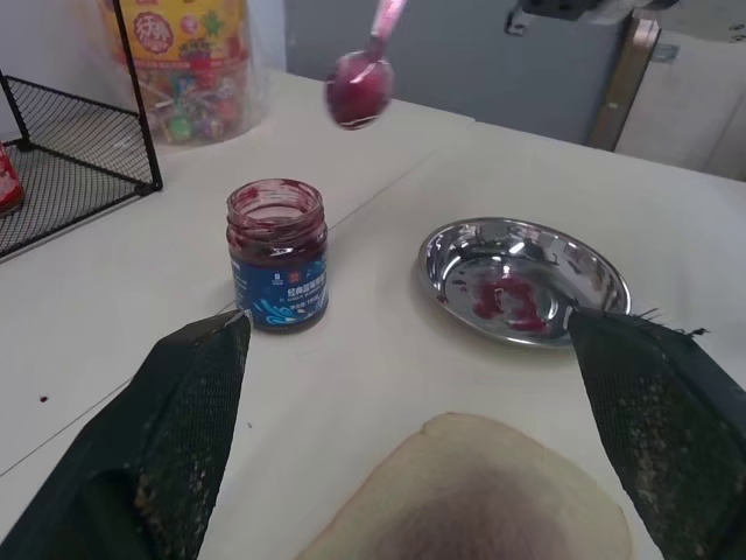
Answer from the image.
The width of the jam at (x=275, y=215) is five centimetres.
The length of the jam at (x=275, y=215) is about nine centimetres.
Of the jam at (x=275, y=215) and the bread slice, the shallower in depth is the bread slice.
